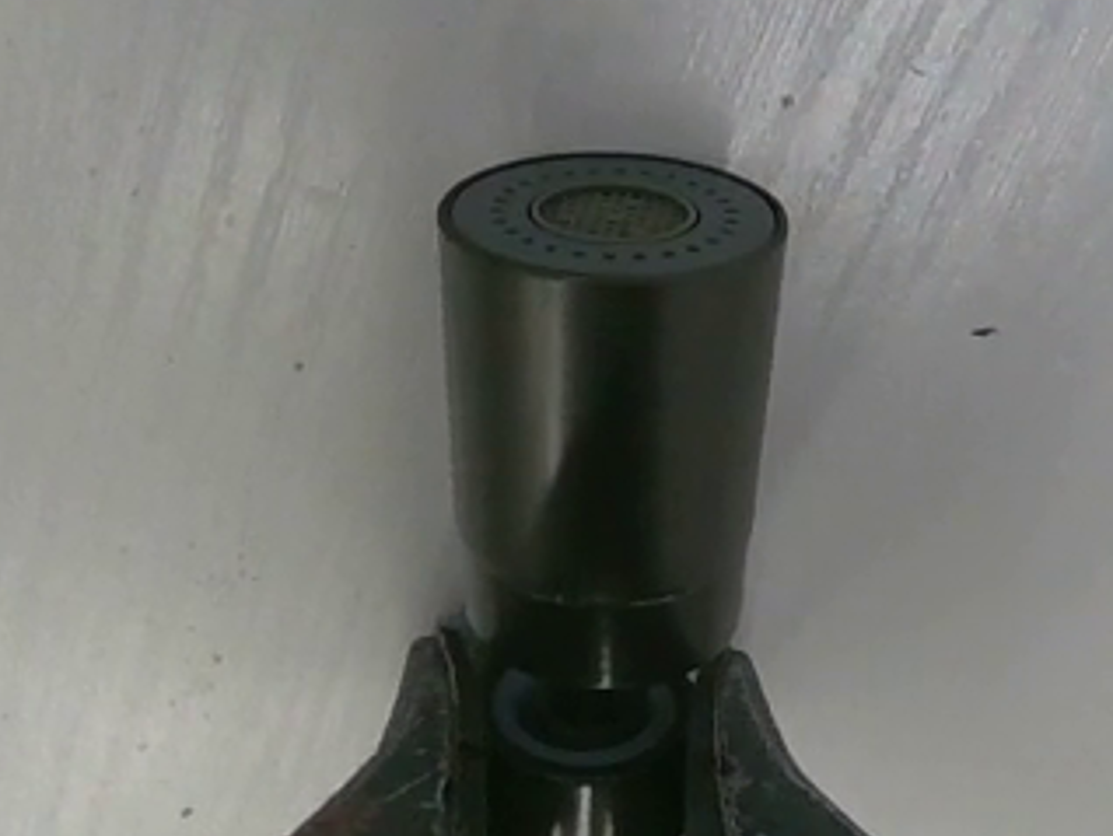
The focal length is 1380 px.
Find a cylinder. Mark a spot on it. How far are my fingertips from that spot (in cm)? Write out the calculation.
Where the fingertips would meet: at (609, 673), depth ~ 14.9 cm
Cylinder: at (610, 281), depth ~ 10.0 cm
Ahead = object depth - fingertip depth = 10.0 - 14.9 = -4.9 cm
Right of the fingertips ~ 0.1 cm
Down from the fingertips ~ -3.5 cm
Distance = sqrt(ahead**2 + right**2 + down**2) = sqrt((-4.9)**2 + 0.1**2 + (-3.5)**2) = 6.0 cm
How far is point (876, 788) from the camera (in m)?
0.16
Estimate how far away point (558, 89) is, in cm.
11.8
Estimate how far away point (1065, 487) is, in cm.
14.2
